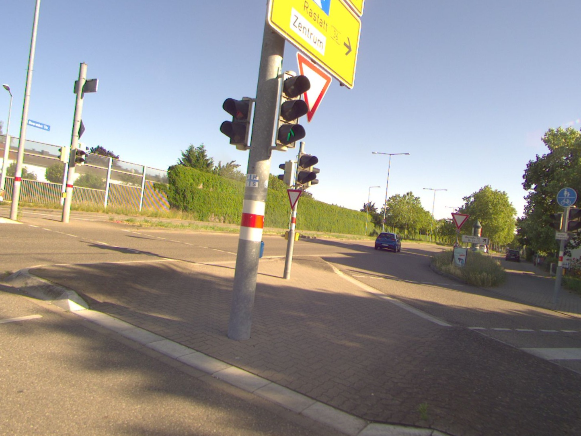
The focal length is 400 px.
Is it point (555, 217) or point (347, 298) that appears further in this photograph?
point (555, 217)

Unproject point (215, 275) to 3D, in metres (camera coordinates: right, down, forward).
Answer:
(-1.69, 1.27, 9.21)

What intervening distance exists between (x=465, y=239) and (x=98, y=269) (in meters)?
25.1

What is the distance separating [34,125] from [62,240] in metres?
6.10

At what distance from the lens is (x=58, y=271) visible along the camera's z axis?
6940 millimetres

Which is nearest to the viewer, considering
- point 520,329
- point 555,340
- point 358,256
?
point 555,340

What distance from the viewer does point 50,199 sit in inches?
1383

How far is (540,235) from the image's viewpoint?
89.9ft

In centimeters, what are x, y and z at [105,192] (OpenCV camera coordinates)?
(-1736, -236, 3907)

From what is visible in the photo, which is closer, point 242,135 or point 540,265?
point 242,135

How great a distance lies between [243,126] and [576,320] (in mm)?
9985

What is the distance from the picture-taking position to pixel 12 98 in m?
32.9

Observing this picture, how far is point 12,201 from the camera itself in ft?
109

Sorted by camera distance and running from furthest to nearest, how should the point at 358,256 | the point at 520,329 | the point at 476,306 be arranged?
1. the point at 358,256
2. the point at 476,306
3. the point at 520,329

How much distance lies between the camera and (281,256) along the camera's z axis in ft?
51.0

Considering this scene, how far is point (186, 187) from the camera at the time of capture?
1822 inches

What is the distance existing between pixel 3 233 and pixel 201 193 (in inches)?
1417

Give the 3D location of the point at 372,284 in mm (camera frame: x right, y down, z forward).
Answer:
(2337, 1825, 11066)

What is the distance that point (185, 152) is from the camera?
6142 cm

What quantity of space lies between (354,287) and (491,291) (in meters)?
6.58

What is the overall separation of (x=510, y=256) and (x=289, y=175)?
179 ft

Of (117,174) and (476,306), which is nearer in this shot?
(476,306)

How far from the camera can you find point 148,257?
10.8m
